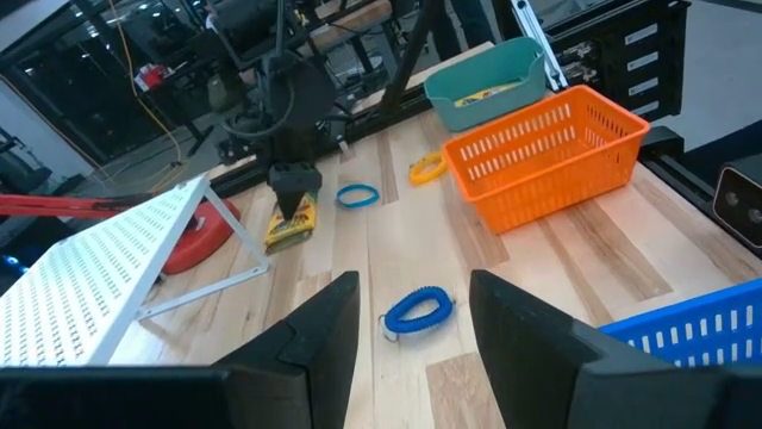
Prompt: Which way should I slide the picture under the crop box to centre the teal bin at (508,64), right or left?
Response: left

Prompt: A crop window starts centred on the image; to bring it closer to the teal bin at (508,64), should it slide right or left?
Response: right

